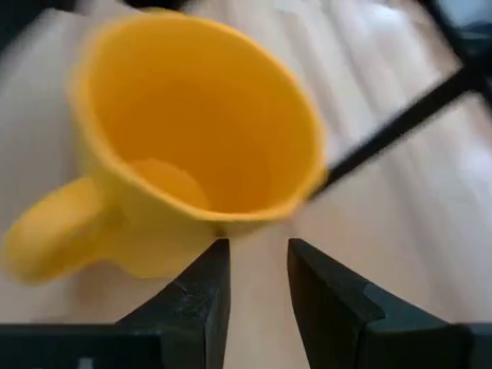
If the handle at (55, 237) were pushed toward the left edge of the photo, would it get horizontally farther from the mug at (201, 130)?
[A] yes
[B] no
A
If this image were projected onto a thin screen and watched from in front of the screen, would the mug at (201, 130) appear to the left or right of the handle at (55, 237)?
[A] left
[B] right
B
